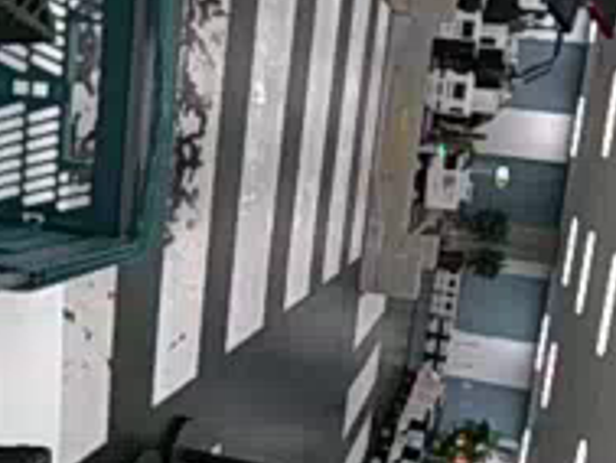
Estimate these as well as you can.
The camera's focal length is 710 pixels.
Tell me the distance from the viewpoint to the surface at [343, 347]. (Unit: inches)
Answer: Depth: 251.8 inches.
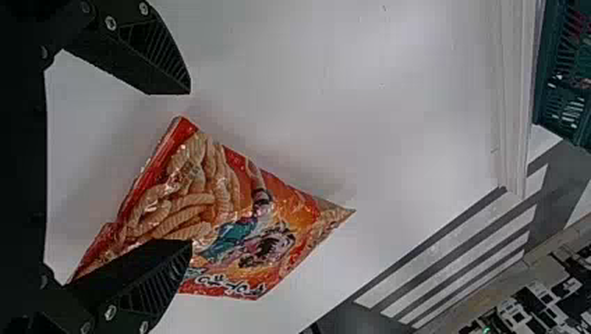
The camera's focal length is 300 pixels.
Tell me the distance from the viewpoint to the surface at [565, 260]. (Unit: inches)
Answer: Depth: 210.4 inches.
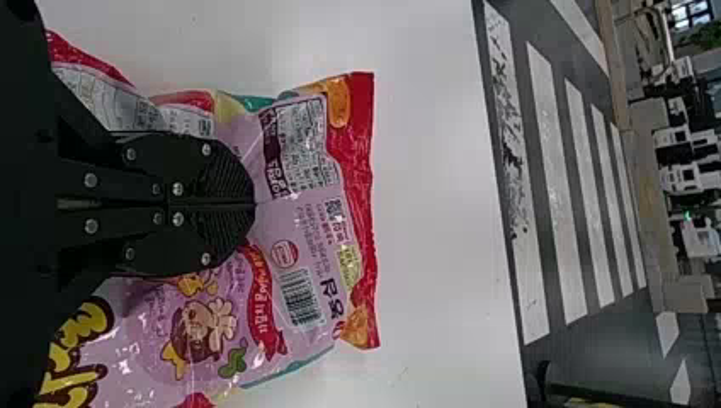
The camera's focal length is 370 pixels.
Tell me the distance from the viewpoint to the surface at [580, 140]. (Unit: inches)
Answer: Depth: 147.3 inches.
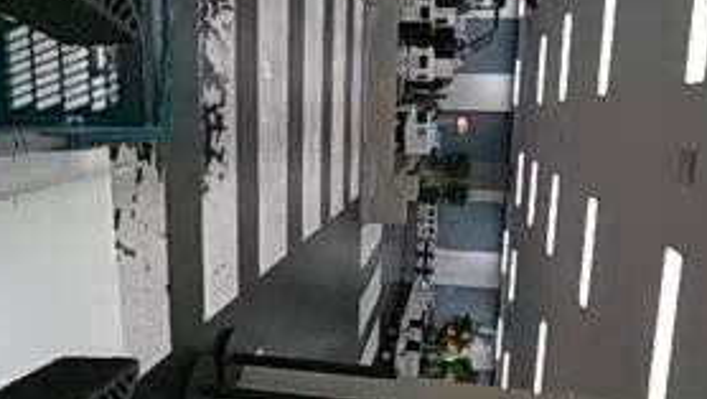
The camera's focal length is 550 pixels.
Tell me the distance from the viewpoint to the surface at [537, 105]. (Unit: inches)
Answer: Depth: 409.3 inches.
